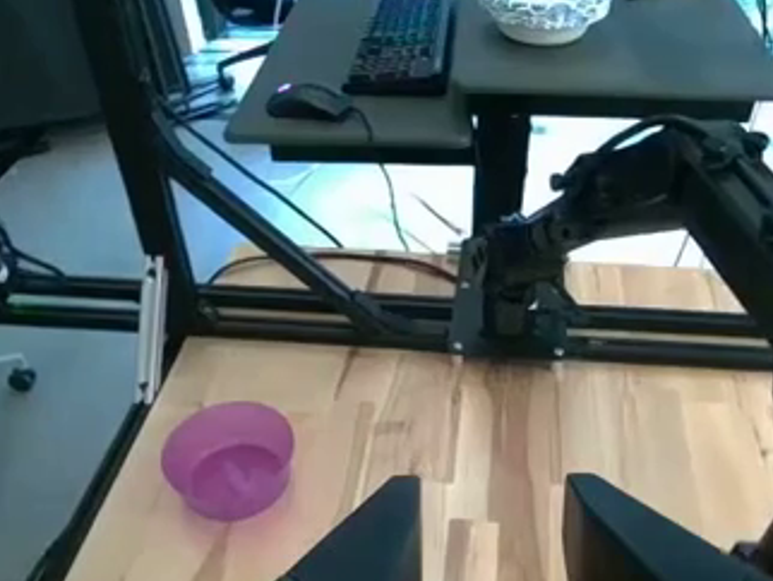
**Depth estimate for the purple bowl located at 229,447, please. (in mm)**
761 mm

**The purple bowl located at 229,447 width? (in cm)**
11.6 cm

